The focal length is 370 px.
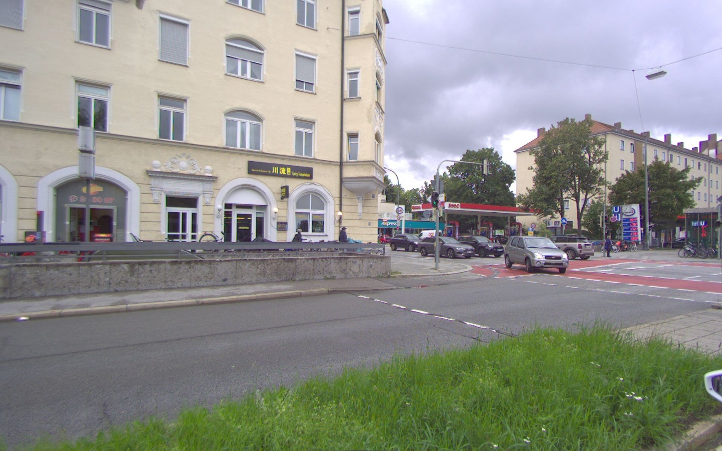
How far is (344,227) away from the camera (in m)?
21.6

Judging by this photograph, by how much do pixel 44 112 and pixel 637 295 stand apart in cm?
2111

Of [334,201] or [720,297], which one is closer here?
[720,297]

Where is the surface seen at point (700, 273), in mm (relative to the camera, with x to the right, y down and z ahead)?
(13072, 1703, 14363)

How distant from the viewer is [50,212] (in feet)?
48.6

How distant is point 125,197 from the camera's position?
53.0 ft

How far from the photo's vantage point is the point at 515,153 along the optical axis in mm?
68018

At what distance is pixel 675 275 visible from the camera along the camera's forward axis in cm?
1385

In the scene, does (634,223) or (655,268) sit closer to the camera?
(655,268)

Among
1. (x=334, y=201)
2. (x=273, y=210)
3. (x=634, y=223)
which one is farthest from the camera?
(x=634, y=223)

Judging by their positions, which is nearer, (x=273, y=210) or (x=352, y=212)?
(x=273, y=210)

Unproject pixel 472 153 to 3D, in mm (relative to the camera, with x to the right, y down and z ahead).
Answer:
(21924, -14568, 74807)

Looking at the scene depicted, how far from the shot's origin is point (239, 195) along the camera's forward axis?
1873 cm

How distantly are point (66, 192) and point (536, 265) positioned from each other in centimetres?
2103

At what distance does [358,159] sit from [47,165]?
545 inches

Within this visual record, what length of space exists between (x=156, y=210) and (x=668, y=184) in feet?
171

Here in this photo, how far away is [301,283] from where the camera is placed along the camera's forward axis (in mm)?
10393

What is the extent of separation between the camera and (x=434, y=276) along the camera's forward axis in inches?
502

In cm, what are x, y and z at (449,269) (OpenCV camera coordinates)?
(344, 157, 1476)

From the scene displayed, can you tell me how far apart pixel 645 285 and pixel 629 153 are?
193 feet

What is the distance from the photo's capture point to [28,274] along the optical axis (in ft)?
26.6

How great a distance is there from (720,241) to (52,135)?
42.5 m

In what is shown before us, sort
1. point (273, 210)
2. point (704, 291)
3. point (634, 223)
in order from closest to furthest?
point (704, 291) → point (273, 210) → point (634, 223)
